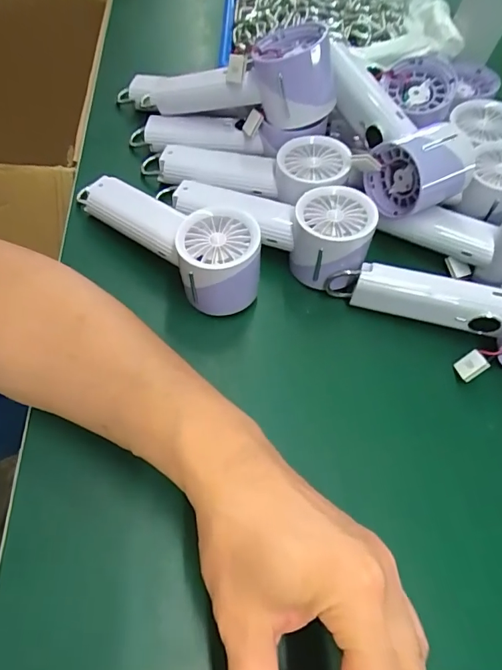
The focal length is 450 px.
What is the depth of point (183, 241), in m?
0.347
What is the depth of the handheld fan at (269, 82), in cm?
40.3
